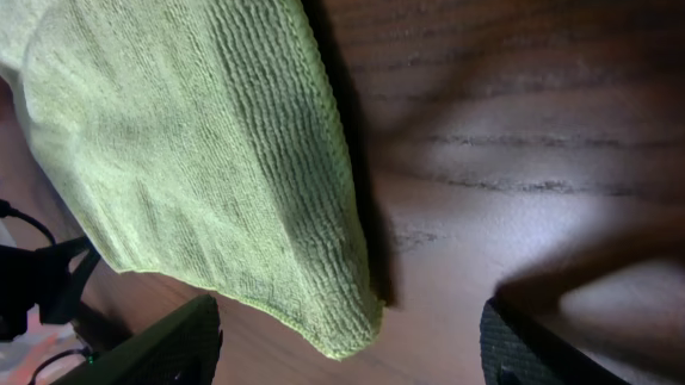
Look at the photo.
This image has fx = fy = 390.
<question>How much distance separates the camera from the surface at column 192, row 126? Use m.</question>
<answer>Roughly 0.136 metres.</answer>
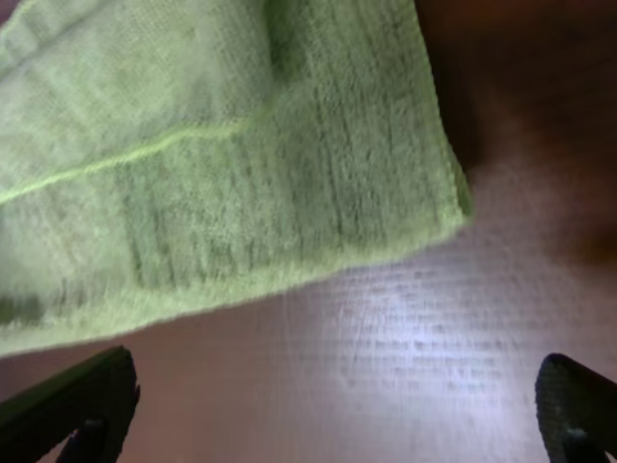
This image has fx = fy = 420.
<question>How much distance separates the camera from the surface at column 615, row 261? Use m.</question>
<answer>Roughly 0.105 metres.</answer>
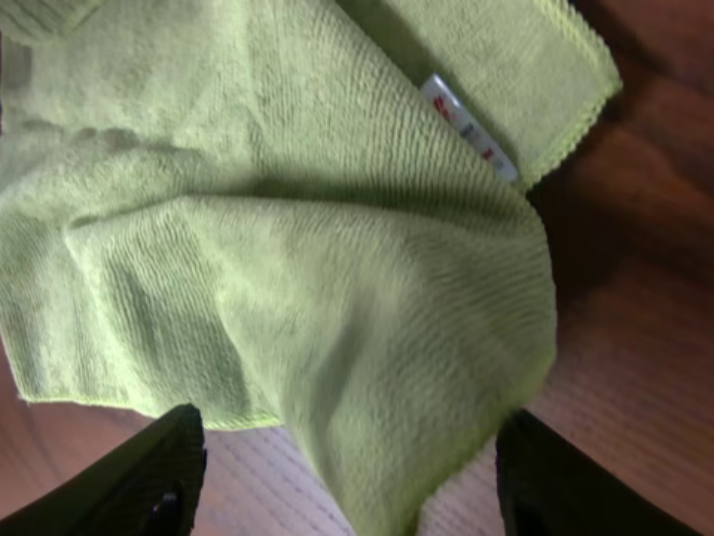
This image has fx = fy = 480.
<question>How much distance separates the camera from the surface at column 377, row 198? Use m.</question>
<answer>Roughly 0.136 metres.</answer>
